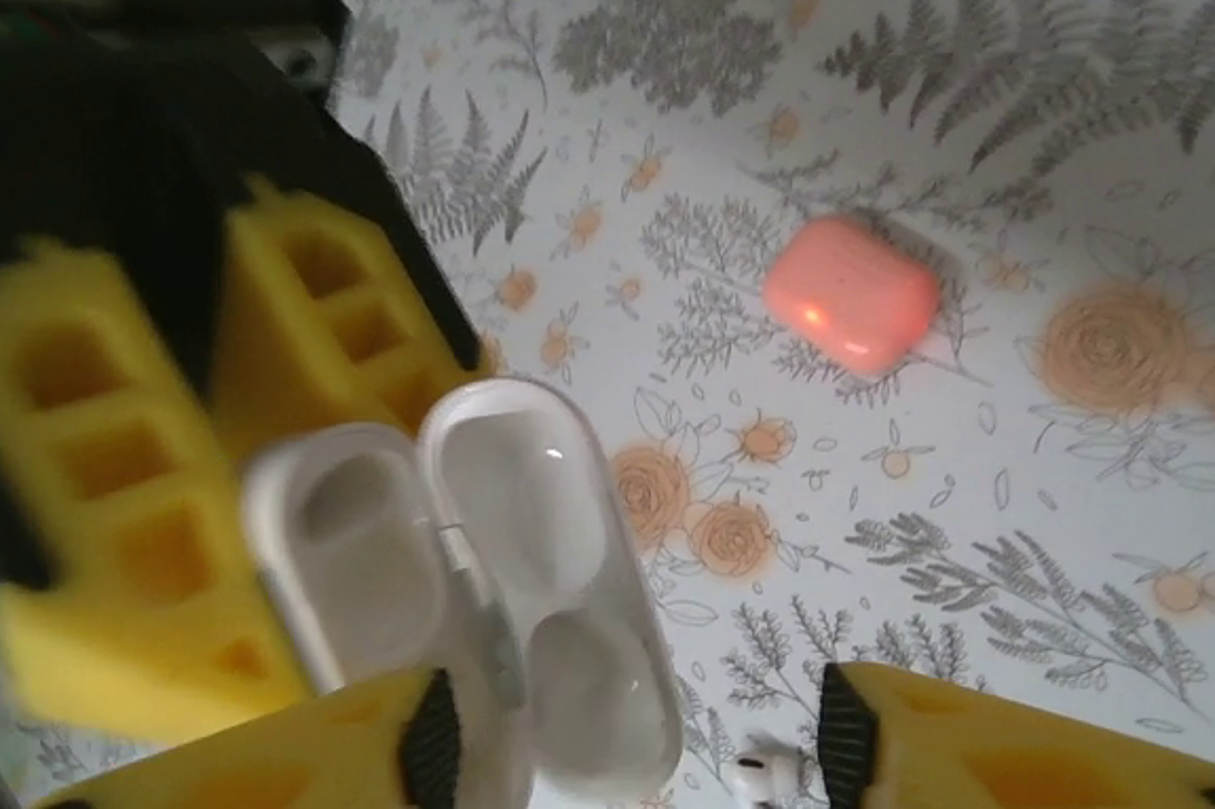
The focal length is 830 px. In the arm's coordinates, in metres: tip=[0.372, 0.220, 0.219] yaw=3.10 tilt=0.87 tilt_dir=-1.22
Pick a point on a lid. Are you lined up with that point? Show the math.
Lid: at (470, 550)
Where the gripper would land if lowered straight down: (681, 701)
Offset right in the image ≈ -0.021 m
Offset up in the image ≈ 0.018 m
Image right, in the arm's axes = (cos(yaw), sin(yaw)) = (cos(3.10), sin(3.10)) = (-0.999, 0.042)
Image up, in the arm's axes = (-sin(yaw), cos(yaw)) = (-0.042, -0.999)
Move = offset right * image right + offset up * image up = -0.021 * (-0.999, 0.042) + 0.018 * (-0.042, -0.999) = (0.020, -0.019) m
Goal = tip + move = (0.372, 0.220) + (0.020, -0.019) = (0.392, 0.201) m
Length of the move = sqrt(0.020^2 + (-0.019)^2) = 0.028 m
Lined up (within 0.02 m)? 0.028 >= 0.02, so no
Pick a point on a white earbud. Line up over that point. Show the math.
White earbud: at (761, 776)
Where the gripper would land if lowered straight down: (681, 701)
Offset right in the image ≈ -0.043 m (measured parallel to the ground, though from here the point appears right of the landing spot)
Offset up in the image ≈ -0.027 m
Image right, in the arm's axes = (cos(yaw), sin(yaw)) = (cos(3.10), sin(3.10)) = (-0.999, 0.042)
Image up, in the arm's axes = (-sin(yaw), cos(yaw)) = (-0.042, -0.999)
Move = offset right * image right + offset up * image up = -0.043 * (-0.999, 0.042) + (-0.027) * (-0.042, -0.999) = (0.044, 0.025) m
Goal = tip + move = (0.372, 0.220) + (0.044, 0.025) = (0.416, 0.245) m
Length of the move = sqrt(0.044^2 + 0.025^2) = 0.051 m
Lined up to begin with (within 0.02 m)? 0.051 >= 0.02, so no
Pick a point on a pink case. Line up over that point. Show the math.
Pink case: at (842, 286)
Where the gripper would land if lowered straight down: (681, 701)
Offset right in the image ≈ 0.001 m
Offset up in the image ≈ 0.133 m
Image right, in the arm's axes = (cos(yaw), sin(yaw)) = (cos(3.10), sin(3.10)) = (-0.999, 0.042)
Image up, in the arm's axes = (-sin(yaw), cos(yaw)) = (-0.042, -0.999)
Move = offset right * image right + offset up * image up = 0.001 * (-0.999, 0.042) + 0.133 * (-0.042, -0.999) = (-0.007, -0.133) m
Goal = tip + move = (0.372, 0.220) + (-0.007, -0.133) = (0.365, 0.087) m
Length of the move = sqrt((-0.007)^2 + (-0.133)^2) = 0.133 m
Lined up to begin with (within 0.02 m)? 0.133 >= 0.02, so no
